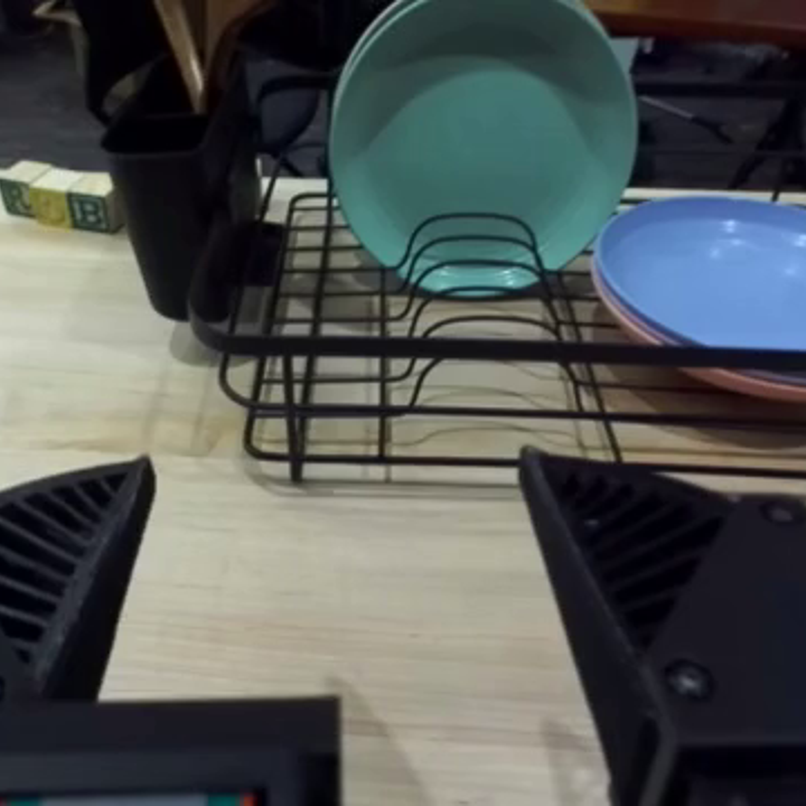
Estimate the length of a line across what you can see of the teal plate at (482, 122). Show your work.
True size ≈ 17.6 cm
Edges: (330, 148), (634, 148)
Size in pixels = 634 - 330 = 304 px
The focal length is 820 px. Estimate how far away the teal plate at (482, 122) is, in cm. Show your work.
Depth = focal length · true size / size in pixels = 820 · 17.6 / 304 = 47.5 cm
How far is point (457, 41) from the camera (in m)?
0.46
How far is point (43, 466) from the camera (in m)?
0.40
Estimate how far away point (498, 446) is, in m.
0.41
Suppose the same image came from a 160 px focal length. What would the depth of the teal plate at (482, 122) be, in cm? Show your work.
Depth = focal length · true size / size in pixels = 160 · 17.6 / 304 = 9.3 cm
